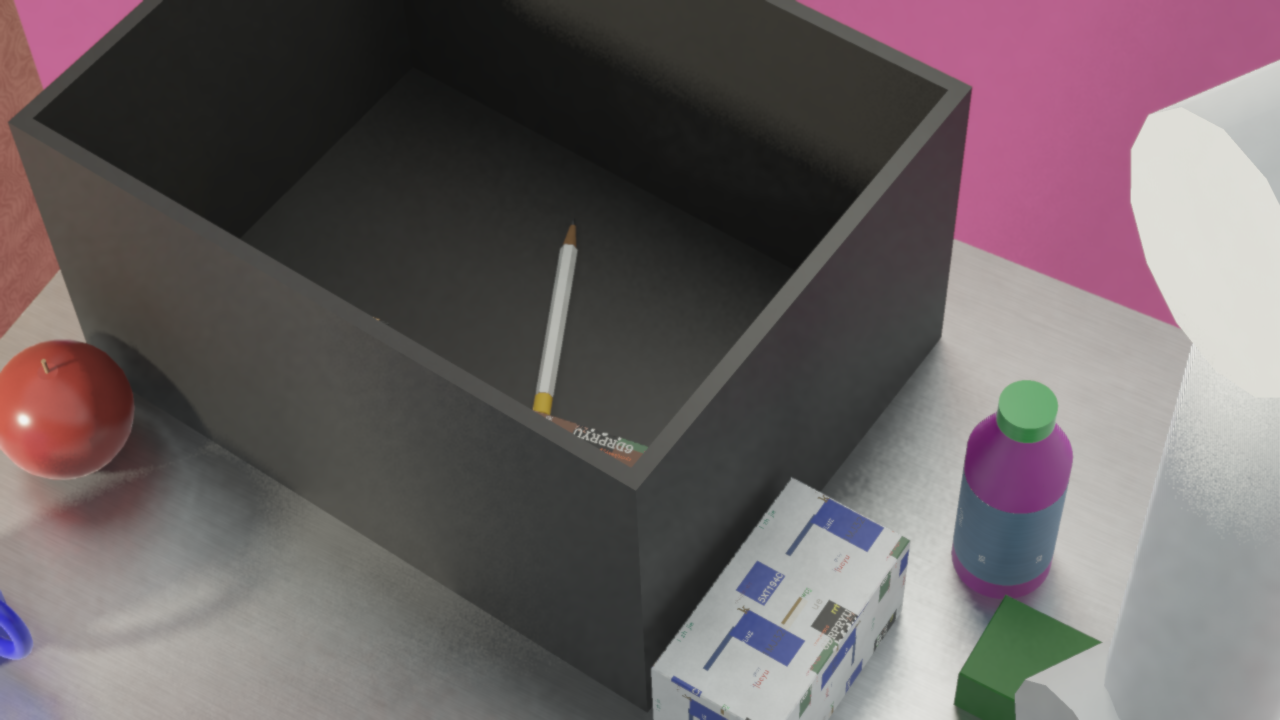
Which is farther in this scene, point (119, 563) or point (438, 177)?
point (438, 177)

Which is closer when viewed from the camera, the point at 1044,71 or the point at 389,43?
the point at 389,43

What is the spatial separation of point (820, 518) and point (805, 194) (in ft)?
0.71

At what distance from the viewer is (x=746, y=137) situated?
1.41 meters

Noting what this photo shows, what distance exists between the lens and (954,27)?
7.948 ft

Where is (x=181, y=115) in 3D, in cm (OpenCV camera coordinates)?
(-25.9, -13.8, 139.0)

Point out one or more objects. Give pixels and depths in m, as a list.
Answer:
- pencil (556, 323): 1.449 m

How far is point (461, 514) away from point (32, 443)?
25.8 cm

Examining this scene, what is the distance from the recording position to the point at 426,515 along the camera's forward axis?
4.286ft

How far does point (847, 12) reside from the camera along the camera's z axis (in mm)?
2438

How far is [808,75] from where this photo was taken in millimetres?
1335

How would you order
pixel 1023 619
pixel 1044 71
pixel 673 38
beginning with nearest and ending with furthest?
1. pixel 1023 619
2. pixel 673 38
3. pixel 1044 71

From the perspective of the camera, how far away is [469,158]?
1.54 m

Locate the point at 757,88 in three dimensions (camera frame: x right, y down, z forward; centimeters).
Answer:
(6.5, -15.1, 137.2)

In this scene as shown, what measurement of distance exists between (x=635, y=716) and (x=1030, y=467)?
249 millimetres

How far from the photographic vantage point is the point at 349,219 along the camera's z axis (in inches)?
59.52

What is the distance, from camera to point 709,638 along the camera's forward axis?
4.110 ft

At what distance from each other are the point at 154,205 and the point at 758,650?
37.9cm
